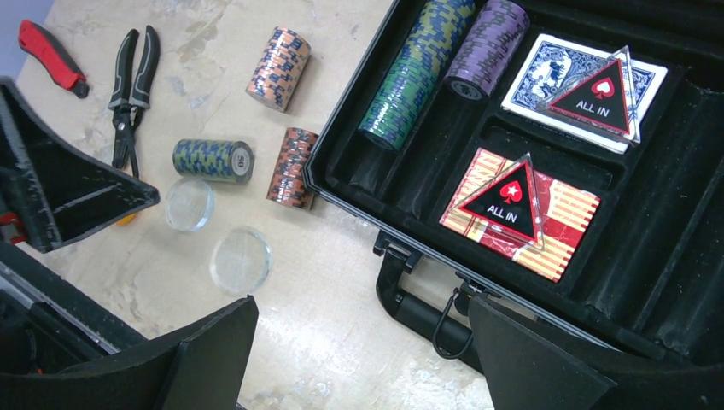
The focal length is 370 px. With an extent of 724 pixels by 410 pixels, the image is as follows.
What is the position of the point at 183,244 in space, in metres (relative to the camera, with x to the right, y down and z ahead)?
(-0.194, 0.037, 0.385)

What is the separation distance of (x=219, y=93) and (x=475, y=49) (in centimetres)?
27.6

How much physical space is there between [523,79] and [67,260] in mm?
524

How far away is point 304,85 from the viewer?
37.3 cm

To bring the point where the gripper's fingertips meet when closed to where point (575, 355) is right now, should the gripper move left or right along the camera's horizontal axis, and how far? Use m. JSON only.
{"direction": "right", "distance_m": 0.046}

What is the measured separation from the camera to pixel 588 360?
0.07m

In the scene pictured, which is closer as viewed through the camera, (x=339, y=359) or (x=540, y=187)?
(x=540, y=187)

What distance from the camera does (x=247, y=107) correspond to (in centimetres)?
39.0

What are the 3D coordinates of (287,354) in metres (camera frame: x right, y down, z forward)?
(-0.073, 0.130, 0.331)

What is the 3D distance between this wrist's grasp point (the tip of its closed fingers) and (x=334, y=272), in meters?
0.19

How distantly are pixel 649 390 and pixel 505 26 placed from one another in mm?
280

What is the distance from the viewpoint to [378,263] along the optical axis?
1.048 feet

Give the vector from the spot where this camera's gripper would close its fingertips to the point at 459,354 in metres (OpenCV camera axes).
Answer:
(0.068, 0.067, 0.118)

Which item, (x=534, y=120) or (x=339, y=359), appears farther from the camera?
(x=339, y=359)

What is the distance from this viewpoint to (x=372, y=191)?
317 millimetres

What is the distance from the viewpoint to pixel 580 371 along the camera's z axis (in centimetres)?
7.1

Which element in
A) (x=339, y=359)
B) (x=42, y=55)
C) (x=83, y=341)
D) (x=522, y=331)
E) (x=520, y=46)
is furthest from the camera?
(x=42, y=55)

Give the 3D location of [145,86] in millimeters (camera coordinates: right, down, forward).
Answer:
(-262, -145, 432)

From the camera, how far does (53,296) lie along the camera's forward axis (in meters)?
0.43

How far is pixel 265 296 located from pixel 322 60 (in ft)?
0.78

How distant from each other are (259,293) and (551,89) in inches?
11.89

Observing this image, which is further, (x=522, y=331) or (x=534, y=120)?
(x=534, y=120)

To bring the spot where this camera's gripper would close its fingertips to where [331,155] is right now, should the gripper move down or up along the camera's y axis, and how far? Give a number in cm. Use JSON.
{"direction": "up", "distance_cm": 8.1}

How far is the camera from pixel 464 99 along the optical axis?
305 millimetres

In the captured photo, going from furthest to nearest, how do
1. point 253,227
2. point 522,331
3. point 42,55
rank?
point 42,55 > point 253,227 > point 522,331

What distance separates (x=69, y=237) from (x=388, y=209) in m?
0.21

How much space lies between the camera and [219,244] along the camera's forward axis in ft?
1.22
